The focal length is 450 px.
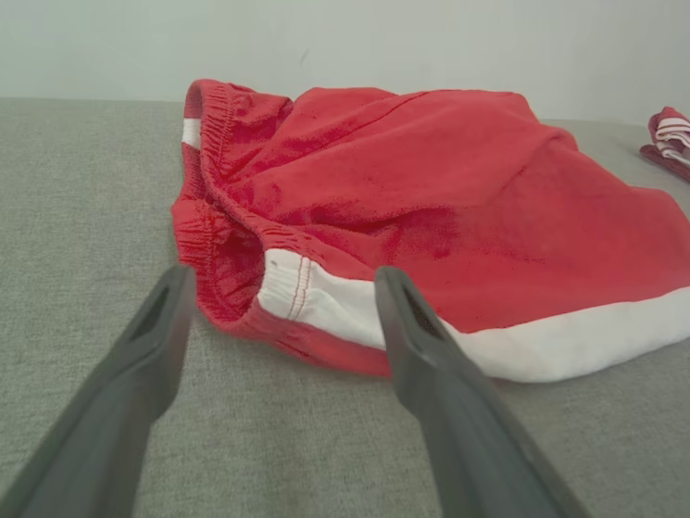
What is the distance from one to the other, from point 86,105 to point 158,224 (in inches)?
7.34

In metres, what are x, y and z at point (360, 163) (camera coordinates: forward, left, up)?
(0.230, -0.007, 0.048)

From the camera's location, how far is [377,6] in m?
0.583

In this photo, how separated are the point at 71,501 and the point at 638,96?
3.277ft

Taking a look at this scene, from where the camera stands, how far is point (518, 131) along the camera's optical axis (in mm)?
256

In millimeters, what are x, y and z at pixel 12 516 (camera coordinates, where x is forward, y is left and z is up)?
(50, 42, -33)

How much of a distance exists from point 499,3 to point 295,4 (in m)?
0.285

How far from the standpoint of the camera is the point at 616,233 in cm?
28.4

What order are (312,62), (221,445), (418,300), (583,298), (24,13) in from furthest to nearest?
(312,62) → (24,13) → (583,298) → (221,445) → (418,300)

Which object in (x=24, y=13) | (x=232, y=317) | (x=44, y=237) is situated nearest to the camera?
(x=232, y=317)

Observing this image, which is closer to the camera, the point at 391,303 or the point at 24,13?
the point at 391,303

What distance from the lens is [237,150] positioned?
0.816ft

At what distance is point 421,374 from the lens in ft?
0.273

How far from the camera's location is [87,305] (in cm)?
17.5

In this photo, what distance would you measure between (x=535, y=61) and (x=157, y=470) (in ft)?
2.516

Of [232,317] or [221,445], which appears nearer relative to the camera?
[221,445]

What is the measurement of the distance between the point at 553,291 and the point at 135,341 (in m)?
0.224

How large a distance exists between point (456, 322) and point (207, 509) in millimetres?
131

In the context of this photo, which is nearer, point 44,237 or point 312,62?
point 44,237

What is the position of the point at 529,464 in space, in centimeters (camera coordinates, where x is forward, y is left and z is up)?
(6.5, -2.5, -2.8)

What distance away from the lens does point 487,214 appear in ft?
0.812

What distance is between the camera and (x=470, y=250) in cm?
24.8

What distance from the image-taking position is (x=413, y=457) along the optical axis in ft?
0.556
